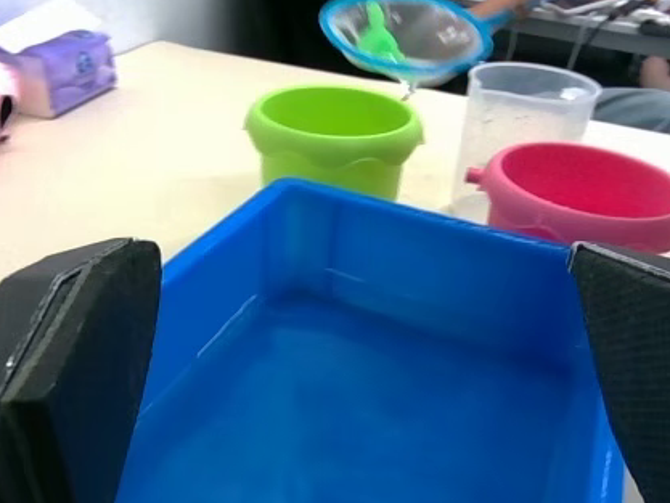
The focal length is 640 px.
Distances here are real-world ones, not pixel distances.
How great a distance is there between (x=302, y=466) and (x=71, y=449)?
0.744ft

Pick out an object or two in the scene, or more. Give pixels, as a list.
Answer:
- clear cup (522, 113)

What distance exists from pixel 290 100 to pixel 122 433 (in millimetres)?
412

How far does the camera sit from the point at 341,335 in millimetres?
360

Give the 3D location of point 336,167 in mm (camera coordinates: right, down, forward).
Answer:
(0, -51, 398)

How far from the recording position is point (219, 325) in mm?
335

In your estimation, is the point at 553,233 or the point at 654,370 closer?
the point at 654,370

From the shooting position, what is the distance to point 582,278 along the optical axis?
0.10m

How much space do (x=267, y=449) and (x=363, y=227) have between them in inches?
5.10

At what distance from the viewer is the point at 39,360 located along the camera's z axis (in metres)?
0.06

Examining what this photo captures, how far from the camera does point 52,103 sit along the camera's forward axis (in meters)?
0.66

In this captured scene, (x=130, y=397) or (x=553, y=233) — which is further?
(x=553, y=233)

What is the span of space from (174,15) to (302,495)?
0.88 metres

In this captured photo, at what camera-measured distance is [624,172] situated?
0.40 meters

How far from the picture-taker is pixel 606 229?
326 mm

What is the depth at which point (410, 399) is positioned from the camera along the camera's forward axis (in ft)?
1.05

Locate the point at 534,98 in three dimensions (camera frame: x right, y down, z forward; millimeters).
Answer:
(140, -107, 457)
